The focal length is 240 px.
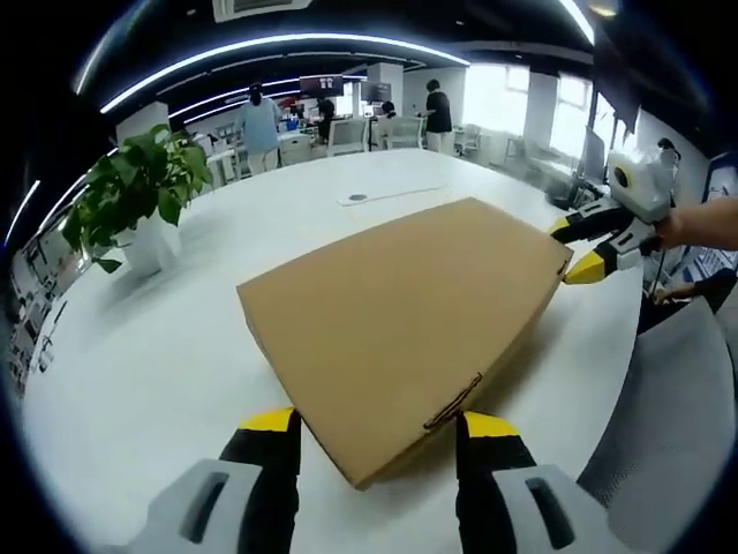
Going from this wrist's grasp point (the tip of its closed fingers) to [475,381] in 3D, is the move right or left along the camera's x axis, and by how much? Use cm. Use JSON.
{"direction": "right", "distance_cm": 4.7}

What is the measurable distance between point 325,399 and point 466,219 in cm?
20.0

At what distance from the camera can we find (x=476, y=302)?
140mm

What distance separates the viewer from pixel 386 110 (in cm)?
246.4

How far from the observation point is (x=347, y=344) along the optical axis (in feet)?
0.39

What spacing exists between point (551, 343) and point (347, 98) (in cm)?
589.9

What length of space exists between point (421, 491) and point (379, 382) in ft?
0.37

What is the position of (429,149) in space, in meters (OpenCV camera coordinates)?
(0.708, -2.194, 2.978)

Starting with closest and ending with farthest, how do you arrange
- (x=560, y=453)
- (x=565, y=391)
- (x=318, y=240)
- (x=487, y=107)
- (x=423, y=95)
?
(x=560, y=453) < (x=565, y=391) < (x=318, y=240) < (x=487, y=107) < (x=423, y=95)

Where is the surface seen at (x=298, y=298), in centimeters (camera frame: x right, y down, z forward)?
(-4.9, -0.2, 13.9)

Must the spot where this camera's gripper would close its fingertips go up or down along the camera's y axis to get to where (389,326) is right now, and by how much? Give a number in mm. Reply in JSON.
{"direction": "up", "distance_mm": 38}

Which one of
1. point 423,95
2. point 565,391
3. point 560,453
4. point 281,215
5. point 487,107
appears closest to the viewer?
point 560,453

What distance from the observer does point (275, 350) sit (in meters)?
0.12

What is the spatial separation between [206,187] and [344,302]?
3.12 meters

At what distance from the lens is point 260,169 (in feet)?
7.08

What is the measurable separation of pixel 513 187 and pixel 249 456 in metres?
0.90

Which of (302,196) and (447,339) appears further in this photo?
(302,196)

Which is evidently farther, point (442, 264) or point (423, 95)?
point (423, 95)

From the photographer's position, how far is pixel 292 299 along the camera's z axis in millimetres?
139

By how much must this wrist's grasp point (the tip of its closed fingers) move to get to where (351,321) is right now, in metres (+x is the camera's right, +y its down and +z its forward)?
(-0.013, -0.040, 0.003)

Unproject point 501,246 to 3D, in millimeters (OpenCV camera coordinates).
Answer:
(103, -47, 187)

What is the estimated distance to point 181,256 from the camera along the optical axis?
376 millimetres

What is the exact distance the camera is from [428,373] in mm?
107

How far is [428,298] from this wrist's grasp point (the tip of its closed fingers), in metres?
0.06

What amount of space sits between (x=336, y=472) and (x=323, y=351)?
111 mm

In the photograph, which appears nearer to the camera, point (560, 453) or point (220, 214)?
point (560, 453)

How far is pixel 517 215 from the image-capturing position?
0.49 m
